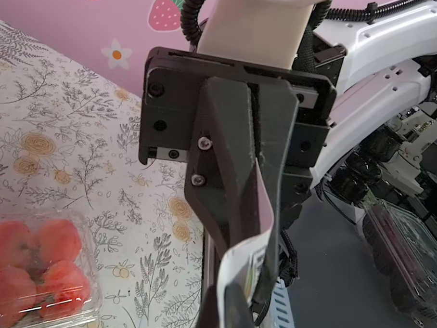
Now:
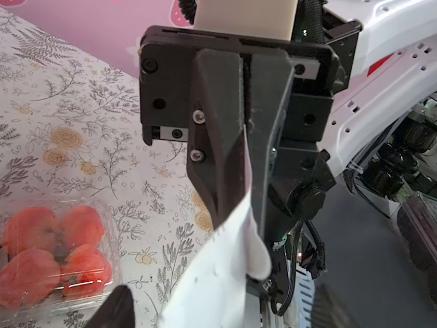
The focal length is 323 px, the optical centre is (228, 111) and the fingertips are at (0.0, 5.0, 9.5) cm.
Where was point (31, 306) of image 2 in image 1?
out of view
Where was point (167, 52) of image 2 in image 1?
[175, 77]
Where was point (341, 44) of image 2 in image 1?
[328, 67]
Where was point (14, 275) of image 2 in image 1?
out of view
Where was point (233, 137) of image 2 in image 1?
[246, 171]
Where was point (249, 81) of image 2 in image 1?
[258, 112]
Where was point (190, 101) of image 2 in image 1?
[195, 127]
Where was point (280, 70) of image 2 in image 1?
[287, 102]
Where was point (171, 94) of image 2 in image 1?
[173, 117]
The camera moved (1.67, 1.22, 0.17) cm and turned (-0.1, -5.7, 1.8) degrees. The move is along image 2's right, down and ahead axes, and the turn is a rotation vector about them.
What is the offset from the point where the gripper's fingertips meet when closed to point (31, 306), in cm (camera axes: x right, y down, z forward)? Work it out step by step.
Match in image 1: out of view, so can't triangulate
Depth ≈ 23.5 cm
Right of the camera ≈ -14.3 cm
Down from the camera ≈ 13.2 cm
From the fingertips = (right, down, depth) - fingertips = (-14.3, 13.2, 23.5) - (0.0, 5.0, 9.5) = (-14.3, 8.2, 14.0) cm
Would the fingertips close on that exact spot? no
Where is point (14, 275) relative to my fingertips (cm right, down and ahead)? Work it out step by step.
Match in image 1: out of view, so can't triangulate
Depth ≈ 24.0 cm
Right of the camera ≈ -15.9 cm
Down from the camera ≈ 11.3 cm
From the fingertips = (right, down, depth) - fingertips = (-15.9, 11.3, 24.0) - (0.0, 5.0, 9.5) = (-15.9, 6.3, 14.5) cm
Would the fingertips close on that exact spot? no
